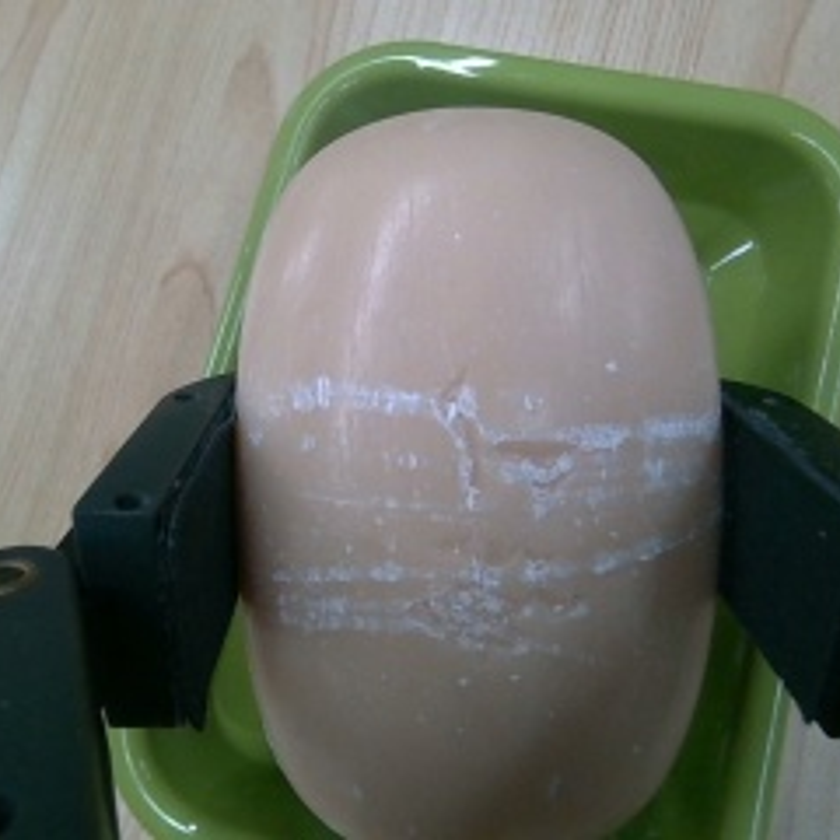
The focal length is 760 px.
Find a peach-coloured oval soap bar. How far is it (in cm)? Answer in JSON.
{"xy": [481, 393], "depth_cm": 7.5}
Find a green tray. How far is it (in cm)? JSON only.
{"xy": [764, 176], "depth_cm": 11.9}
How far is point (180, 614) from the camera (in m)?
0.071
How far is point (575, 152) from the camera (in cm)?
8.4
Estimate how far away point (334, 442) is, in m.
0.076
